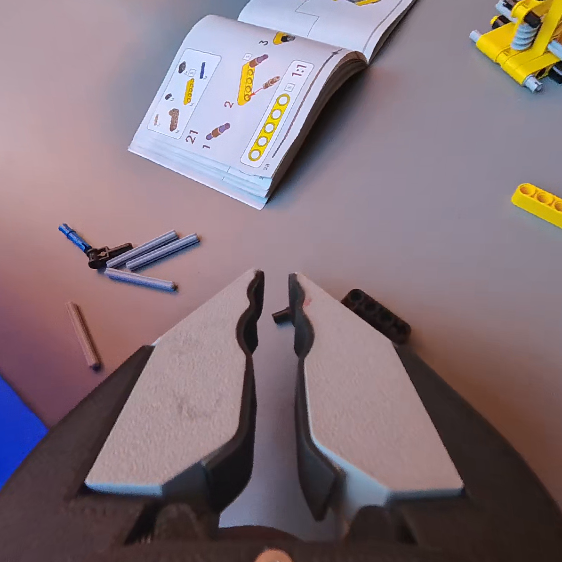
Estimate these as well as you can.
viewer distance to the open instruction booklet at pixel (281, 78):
0.21 m
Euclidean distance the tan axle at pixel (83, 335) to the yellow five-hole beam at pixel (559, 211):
0.23 m
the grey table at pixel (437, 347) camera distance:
0.16 m
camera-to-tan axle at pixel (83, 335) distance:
0.18 m
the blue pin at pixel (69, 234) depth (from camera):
0.21 m
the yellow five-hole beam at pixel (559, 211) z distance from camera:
0.18 m
